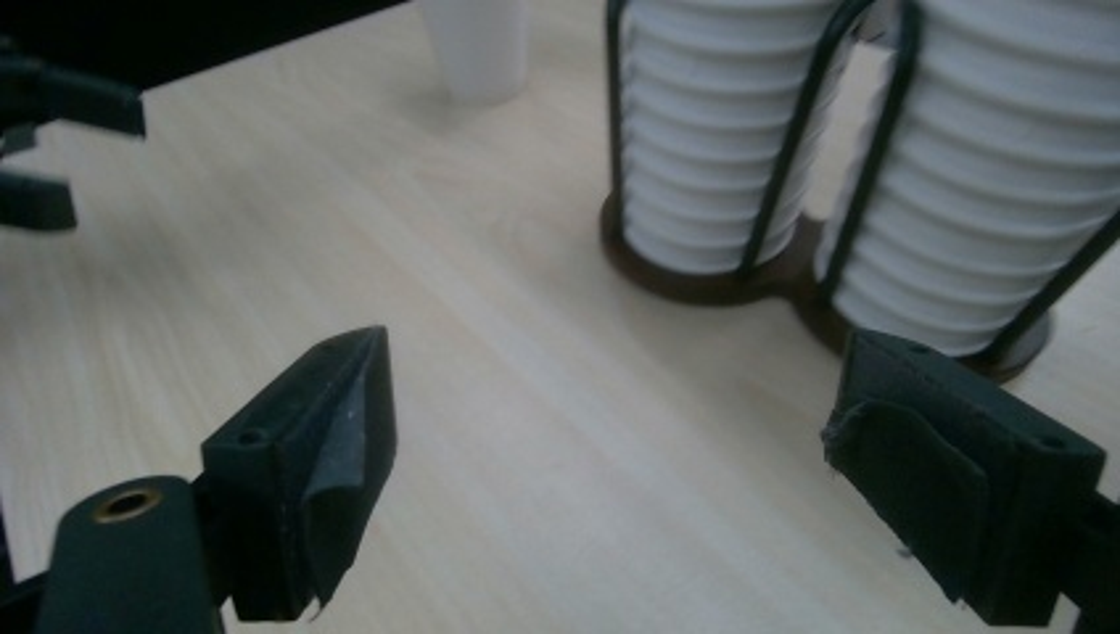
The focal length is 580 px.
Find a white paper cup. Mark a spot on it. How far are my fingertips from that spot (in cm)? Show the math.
Where the fingertips would meet: at (604, 350), depth ≈ 11.2 cm
White paper cup: at (476, 27), depth ≈ 38.0 cm
Forward = object depth - fingertip depth = 38.0 - 11.2 = 26.8 cm
Right of the fingertips ≈ -6.3 cm
Down from the fingertips ≈ -19.9 cm
Straight-line distance = √(forward² + right² + down²) = √(26.8² + (-6.3)² + (-19.9)²) = 34.0 cm
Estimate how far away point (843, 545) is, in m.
0.195
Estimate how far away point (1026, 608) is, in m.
0.068
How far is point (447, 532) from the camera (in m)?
0.209
